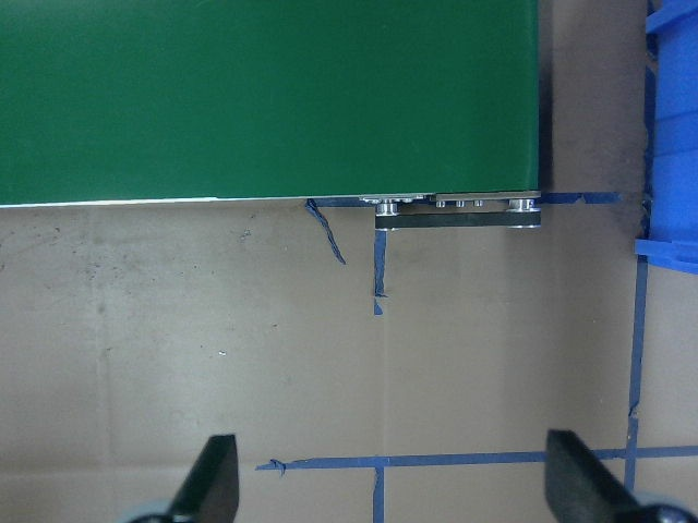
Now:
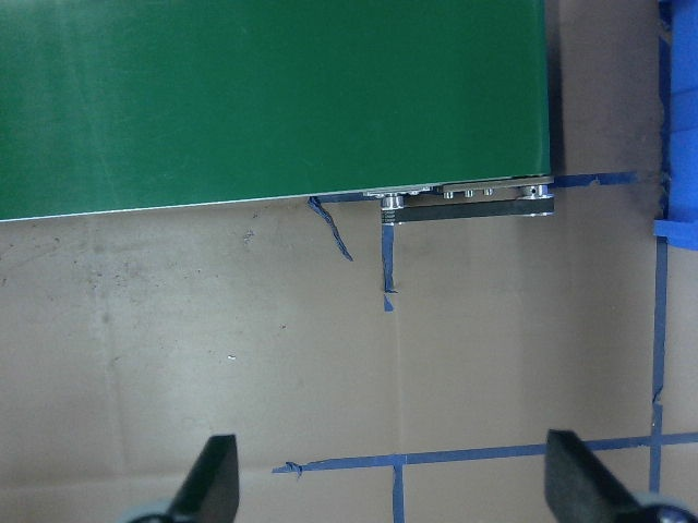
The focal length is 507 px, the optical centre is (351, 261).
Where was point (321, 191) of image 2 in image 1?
[319, 193]
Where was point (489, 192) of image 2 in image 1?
[479, 203]
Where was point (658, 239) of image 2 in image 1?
[638, 257]
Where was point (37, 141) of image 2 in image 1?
[47, 131]
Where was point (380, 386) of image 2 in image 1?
[366, 388]
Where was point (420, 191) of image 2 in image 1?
[413, 199]
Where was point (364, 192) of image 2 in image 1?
[361, 197]
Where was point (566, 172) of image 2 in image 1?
[553, 189]
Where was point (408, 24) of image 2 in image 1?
[409, 40]
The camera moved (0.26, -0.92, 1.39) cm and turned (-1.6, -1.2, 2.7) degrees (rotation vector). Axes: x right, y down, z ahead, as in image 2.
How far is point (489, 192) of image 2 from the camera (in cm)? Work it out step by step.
In image 1: (479, 203)
Lens distortion: small
Corrected for the turn = (479, 203) rotated by (1.6, 1.2, -2.7) degrees = (488, 182)
Parallax in y = 182 - 192 = -10 px
Pixels from centre = 182 - 261 = -79 px
Depth = (focal length * move down - pixels from centre * move ahead) / parallax = (507 * (-0.92) - (-79) * 1.39) / (-10) = (-466.44 - (-109.81)) / (-10) = -356.63 / (-10) = 35.7 cm
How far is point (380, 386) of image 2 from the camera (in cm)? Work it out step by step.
In image 1: (366, 388)
Lens distortion: small
Corrected for the turn = (366, 388) rotated by (1.6, 1.2, -2.7) degrees = (382, 372)
Parallax in y = 372 - 386 = -14 px
Pixels from centre = 372 - 261 = 111 px
Depth = (focal length * move down - pixels from centre * move ahead) / parallax = (507 * (-0.92) - 111 * 1.39) / (-14) = (-466.44 - 154.29) / (-14) = -620.73 / (-14) = 44.3 cm
